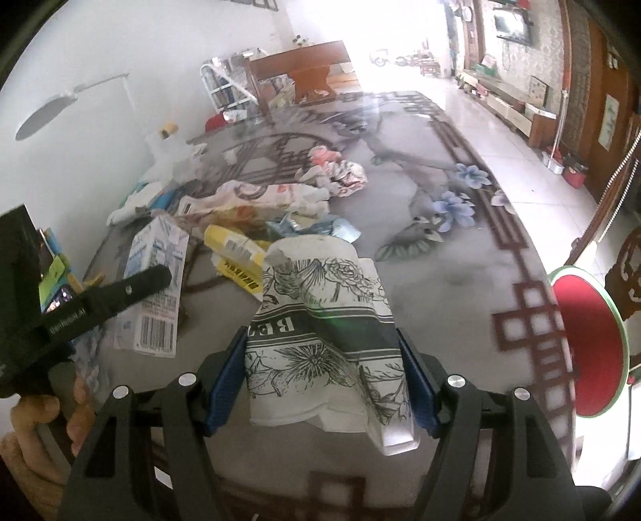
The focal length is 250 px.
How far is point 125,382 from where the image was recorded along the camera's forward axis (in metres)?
0.22

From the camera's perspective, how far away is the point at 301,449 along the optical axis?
0.16 m

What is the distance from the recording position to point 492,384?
0.479 ft

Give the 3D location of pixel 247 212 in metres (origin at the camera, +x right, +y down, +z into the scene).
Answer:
(-0.077, -0.061, 0.247)

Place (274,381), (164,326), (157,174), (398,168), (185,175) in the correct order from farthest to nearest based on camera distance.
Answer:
1. (157,174)
2. (185,175)
3. (398,168)
4. (164,326)
5. (274,381)

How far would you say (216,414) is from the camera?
64mm

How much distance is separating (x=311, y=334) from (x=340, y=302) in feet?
0.05

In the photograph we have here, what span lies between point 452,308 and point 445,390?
0.15m

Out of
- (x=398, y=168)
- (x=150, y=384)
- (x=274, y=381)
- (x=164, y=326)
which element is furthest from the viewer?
(x=398, y=168)

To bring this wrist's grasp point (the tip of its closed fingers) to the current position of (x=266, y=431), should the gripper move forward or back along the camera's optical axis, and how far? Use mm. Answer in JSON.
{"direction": "forward", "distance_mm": 40}

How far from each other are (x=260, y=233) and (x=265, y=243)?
17mm

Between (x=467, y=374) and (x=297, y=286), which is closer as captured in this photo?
(x=297, y=286)

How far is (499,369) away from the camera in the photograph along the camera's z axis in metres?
0.15

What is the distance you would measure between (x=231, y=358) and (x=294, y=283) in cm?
3.8

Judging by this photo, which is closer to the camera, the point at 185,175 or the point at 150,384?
the point at 150,384

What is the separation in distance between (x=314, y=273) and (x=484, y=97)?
350.8 cm

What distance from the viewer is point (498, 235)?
223 mm

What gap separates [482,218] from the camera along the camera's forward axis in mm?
242

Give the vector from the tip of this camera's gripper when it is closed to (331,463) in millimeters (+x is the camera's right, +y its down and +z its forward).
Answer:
(7, 109, 15)

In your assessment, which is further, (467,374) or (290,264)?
(467,374)

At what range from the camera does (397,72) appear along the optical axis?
320.9 centimetres

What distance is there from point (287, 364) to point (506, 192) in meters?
1.78

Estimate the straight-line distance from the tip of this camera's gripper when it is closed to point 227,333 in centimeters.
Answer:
14.6

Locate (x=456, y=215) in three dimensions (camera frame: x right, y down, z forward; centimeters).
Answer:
(16.0, -6.4, 25.3)

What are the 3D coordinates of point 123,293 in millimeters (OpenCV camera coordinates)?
(-125, 14, 118)

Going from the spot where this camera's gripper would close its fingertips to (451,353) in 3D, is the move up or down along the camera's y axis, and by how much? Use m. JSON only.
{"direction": "down", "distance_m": 0.031}

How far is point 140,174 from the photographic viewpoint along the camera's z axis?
0.59 m
